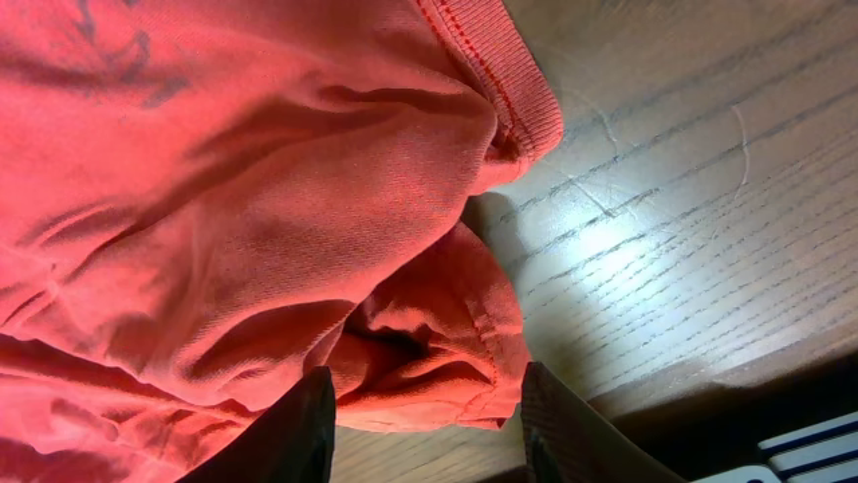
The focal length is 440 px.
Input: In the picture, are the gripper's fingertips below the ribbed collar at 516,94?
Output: yes
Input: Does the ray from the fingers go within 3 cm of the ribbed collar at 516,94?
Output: no
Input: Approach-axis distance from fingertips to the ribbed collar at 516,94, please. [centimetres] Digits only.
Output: 7.5
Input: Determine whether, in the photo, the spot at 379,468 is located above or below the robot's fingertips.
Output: below
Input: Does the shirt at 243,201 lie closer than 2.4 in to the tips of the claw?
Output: no
